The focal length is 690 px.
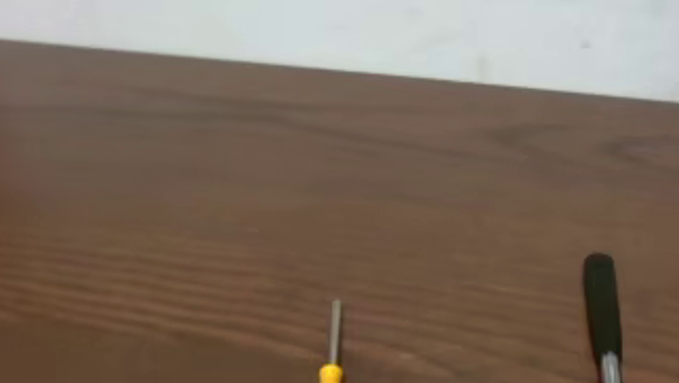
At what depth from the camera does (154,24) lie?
686 mm

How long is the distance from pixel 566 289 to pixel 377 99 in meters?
0.276

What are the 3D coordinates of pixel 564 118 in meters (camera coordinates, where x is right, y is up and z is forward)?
(0.187, 0.061, 0.544)

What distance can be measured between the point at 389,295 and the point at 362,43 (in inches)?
12.36

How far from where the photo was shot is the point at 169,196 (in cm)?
47.9

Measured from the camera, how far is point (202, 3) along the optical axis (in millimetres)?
657

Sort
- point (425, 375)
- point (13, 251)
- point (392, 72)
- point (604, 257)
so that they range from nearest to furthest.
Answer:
point (425, 375) → point (604, 257) → point (13, 251) → point (392, 72)

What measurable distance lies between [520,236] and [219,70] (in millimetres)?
359

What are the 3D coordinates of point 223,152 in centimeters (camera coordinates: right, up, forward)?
(-8.1, 2.9, 52.6)

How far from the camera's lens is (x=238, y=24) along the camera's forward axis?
0.657 meters

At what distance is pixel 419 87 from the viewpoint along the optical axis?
2.000 ft

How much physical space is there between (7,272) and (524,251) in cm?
29.5

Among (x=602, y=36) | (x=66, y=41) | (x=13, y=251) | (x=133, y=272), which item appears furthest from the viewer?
(x=66, y=41)

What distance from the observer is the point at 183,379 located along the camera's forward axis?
337 millimetres

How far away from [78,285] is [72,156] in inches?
6.25

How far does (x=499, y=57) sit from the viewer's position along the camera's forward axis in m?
0.590

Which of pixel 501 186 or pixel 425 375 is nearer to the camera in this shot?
pixel 425 375

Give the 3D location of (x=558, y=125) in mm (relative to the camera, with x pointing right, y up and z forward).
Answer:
(178, 54, 534)

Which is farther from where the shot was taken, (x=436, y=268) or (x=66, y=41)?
(x=66, y=41)

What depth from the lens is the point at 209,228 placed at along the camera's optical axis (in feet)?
1.456

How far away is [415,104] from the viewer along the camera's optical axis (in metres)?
0.580

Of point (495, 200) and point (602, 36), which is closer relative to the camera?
point (495, 200)

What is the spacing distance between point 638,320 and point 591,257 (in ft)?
0.168
